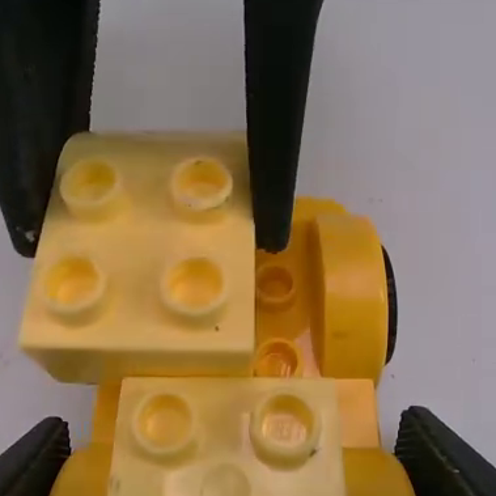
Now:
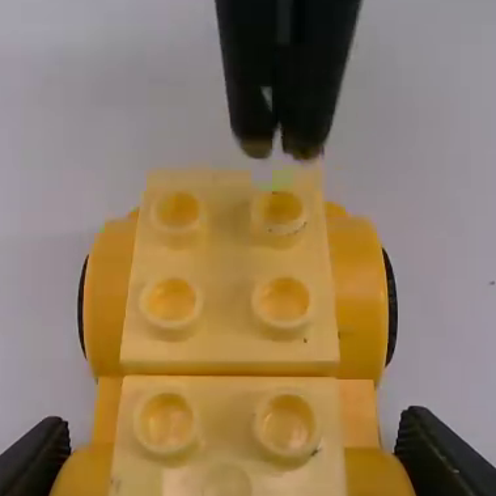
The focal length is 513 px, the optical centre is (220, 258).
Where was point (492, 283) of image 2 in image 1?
[375, 209]
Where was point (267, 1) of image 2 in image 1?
moved
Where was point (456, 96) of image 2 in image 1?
[365, 48]
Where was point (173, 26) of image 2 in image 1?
out of view
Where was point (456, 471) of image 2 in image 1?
on the gripper
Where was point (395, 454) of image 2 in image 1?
on the gripper
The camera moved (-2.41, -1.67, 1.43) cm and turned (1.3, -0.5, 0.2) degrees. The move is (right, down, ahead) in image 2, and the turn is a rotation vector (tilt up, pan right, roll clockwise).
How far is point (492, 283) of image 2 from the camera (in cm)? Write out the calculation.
Same point in image 1: (375, 209)
Lens distortion: small
Corrected for the turn = (375, 209) rotated by (-1.3, 0.5, -0.2) degrees = (379, 220)
Shift in x = 379 - 492 = -113 px
Pixels from centre = 379 - 220 = 159 px
Depth = (focal length · move right - pixels from centre · move ahead) / shift = (513 · (-2.41) - 159 · 1.43) / (-113) = (-1236.33 - 227.37) / (-113) = -1463.7 / (-113) = 13.0 cm
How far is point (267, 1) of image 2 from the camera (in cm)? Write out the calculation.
Same point in image 1: it moved, so can't triangulate
Depth by eye ≈ 4.9 cm
